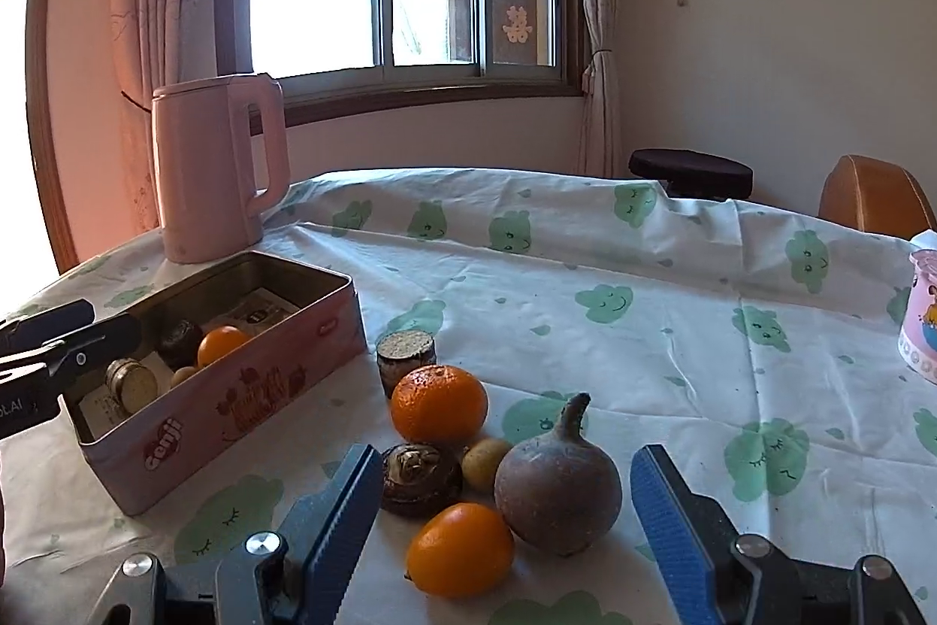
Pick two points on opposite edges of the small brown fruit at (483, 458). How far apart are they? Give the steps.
Real span ≈ 2.4 cm
Edge pixels: (470, 489), (493, 438)
Span in pixels = √((493 − 470)² + (489 − 438)²) = 56 px
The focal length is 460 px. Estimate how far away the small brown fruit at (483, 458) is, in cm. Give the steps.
Depth = focal length × real span / span in pixels = 460 × 2.4 / 56 = 19.7 cm
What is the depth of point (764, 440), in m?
0.21
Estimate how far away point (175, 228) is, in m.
0.44
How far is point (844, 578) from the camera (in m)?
0.06
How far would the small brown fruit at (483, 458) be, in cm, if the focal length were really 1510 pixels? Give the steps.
Depth = focal length × real span / span in pixels = 1510 × 2.4 / 56 = 64.7 cm
